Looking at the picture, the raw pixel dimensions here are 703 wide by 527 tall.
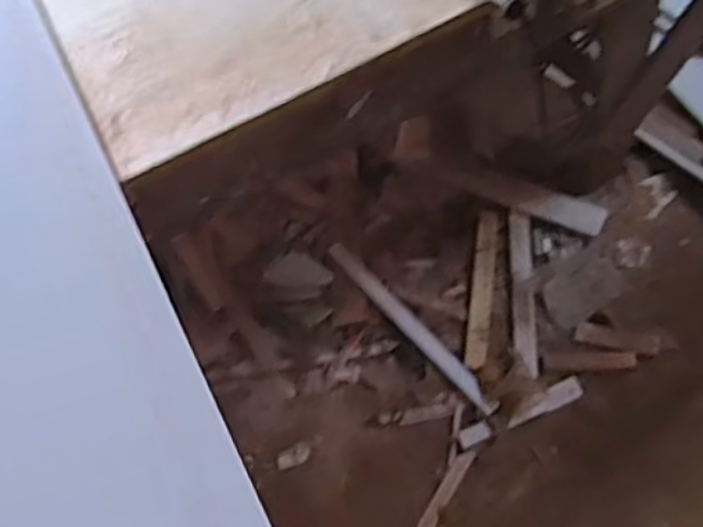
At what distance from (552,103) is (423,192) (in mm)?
451

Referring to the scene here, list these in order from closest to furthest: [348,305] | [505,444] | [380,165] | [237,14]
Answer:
[237,14] < [505,444] < [348,305] < [380,165]

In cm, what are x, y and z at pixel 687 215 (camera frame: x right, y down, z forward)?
(81.5, -11.6, 187.3)

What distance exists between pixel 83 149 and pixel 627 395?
1196 mm

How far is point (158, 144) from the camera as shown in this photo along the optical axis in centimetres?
99.9

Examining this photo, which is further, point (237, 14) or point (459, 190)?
point (459, 190)

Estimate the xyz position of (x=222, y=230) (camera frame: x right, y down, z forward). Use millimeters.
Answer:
(-313, -79, 1942)

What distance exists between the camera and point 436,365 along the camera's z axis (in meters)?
1.713

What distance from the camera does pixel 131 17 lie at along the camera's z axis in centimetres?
116.4

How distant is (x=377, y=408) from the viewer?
1726 mm

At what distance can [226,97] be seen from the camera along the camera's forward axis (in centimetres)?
103.0

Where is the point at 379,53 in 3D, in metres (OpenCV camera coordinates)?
(0.038, -0.284, 1.067)

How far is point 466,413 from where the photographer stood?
1.666 m

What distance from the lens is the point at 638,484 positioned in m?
1.550

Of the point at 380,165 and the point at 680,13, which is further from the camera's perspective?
the point at 380,165

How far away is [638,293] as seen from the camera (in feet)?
5.685

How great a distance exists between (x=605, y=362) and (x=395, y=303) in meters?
0.473

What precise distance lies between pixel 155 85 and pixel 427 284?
0.952 meters

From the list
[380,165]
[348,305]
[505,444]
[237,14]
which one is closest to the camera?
[237,14]

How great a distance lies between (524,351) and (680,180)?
593mm

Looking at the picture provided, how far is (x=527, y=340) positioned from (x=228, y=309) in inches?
27.33

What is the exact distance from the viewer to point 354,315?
178.8cm
